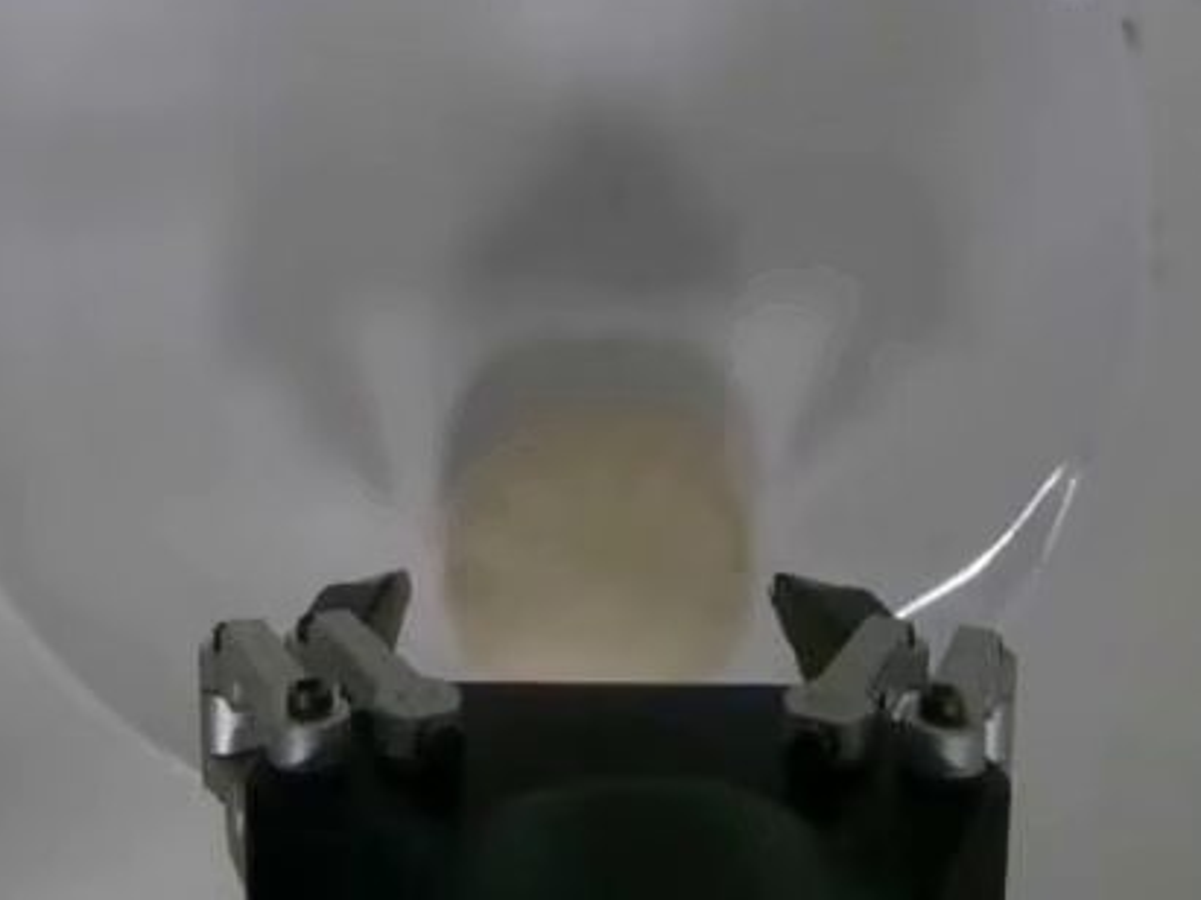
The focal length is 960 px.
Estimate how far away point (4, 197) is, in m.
0.233
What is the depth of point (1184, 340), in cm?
25.4
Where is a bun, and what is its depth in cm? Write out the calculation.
Position in the image: (597, 536)
Edges: (448, 544), (746, 544)
Span in pixels = 746 − 448 = 298 px
Actual span ≈ 7.8 cm
Distance = focal length × actual span / span in pixels = 960 × 7.8 / 298 = 25.1 cm
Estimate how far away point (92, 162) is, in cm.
23.4
